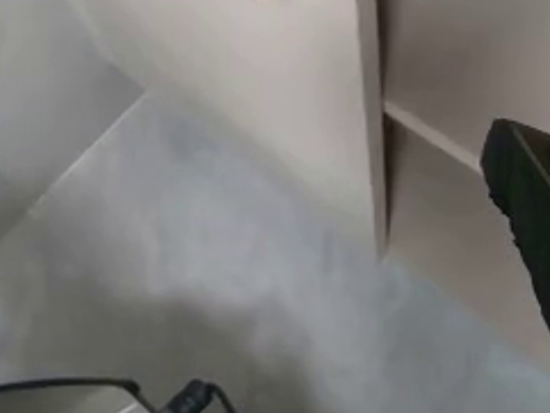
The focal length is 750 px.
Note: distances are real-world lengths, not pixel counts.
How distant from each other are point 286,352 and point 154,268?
0.205 meters

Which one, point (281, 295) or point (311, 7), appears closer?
point (311, 7)

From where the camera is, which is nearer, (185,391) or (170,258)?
(185,391)

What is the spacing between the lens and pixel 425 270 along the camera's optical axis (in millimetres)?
781

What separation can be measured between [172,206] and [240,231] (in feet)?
0.338

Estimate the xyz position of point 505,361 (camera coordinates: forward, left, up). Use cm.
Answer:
(86.1, -24.0, -16.4)

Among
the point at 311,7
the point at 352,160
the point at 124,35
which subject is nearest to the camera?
the point at 311,7

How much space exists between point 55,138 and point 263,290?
1.140 ft

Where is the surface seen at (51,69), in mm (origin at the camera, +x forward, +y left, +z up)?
(902, 281, 172)

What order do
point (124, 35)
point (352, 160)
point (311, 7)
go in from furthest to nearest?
point (124, 35)
point (352, 160)
point (311, 7)

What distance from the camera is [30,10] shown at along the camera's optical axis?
32.20 inches

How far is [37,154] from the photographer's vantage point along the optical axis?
0.983 metres

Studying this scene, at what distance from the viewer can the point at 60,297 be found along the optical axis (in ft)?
3.248

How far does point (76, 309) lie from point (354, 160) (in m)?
0.517

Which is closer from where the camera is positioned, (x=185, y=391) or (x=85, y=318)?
(x=185, y=391)

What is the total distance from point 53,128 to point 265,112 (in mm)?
418

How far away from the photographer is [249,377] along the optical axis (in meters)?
0.907

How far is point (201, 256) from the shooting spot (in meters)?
0.972

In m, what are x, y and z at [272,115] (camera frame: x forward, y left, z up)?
(0.667, 0.004, 0.081)

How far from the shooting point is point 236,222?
97.8 centimetres

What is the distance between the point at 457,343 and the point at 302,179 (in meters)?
0.267

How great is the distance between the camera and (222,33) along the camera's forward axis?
1.913 feet

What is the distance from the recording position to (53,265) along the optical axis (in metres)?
1.008
